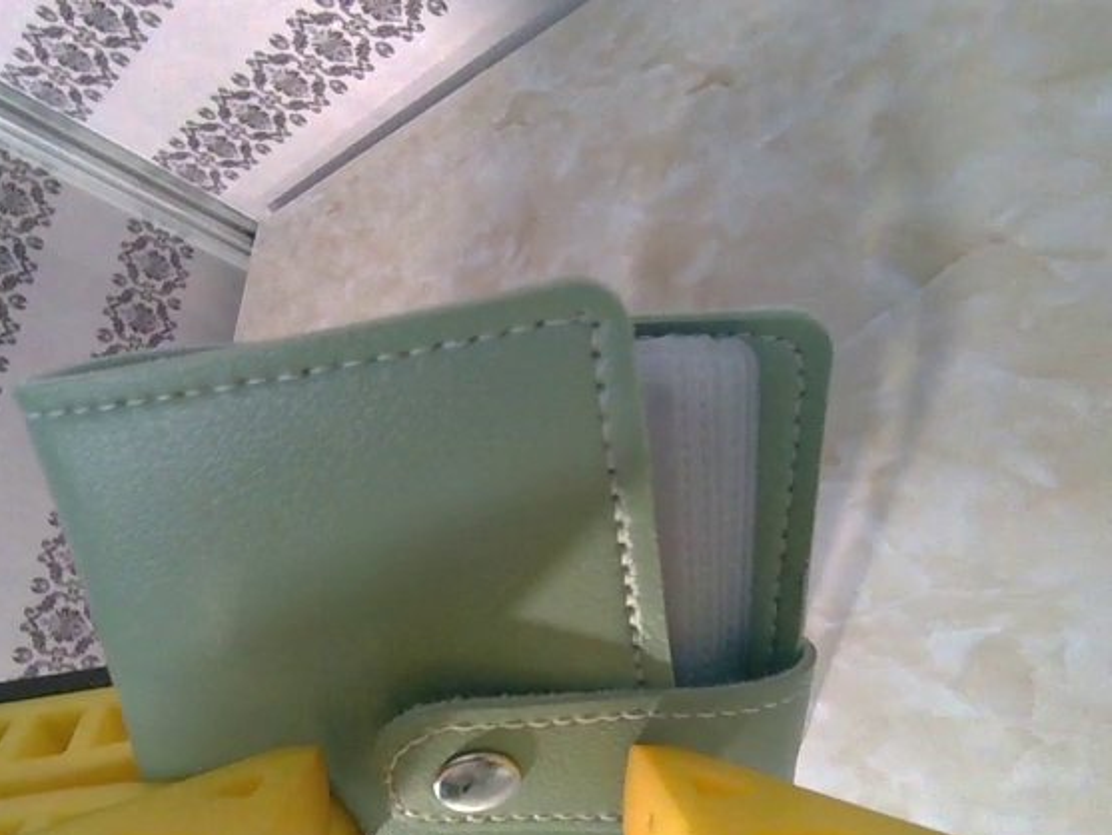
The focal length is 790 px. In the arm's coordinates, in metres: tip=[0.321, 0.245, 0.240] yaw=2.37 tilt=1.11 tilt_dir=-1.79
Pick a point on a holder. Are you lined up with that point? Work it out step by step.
Holder: at (354, 520)
Spot straight below the gripper: (478, 784)
Error right in the picture: about 0.011 m (measured in the arm's xy plane; from this camera angle, the point appears left of the landing spot)
Error up in the picture: about 0.023 m
Picture right, in the arm's axes = (cos(yaw), sin(yaw)) = (cos(2.37), sin(2.37)) = (-0.717, 0.697)
Picture up, in the arm's axes = (-sin(yaw), cos(yaw)) = (-0.697, -0.717)
Move = error right * picture right + error up * picture up = 0.011 * (-0.717, 0.697) + 0.023 * (-0.697, -0.717) = (-0.024, -0.009) m
Goal = tip + move = (0.321, 0.245) + (-0.024, -0.009) = (0.297, 0.236) m
Distance to move = sqrt((-0.024)^2 + (-0.009)^2) = 0.026 m
Lined up (within 0.02 m)? 0.026 >= 0.02, so no
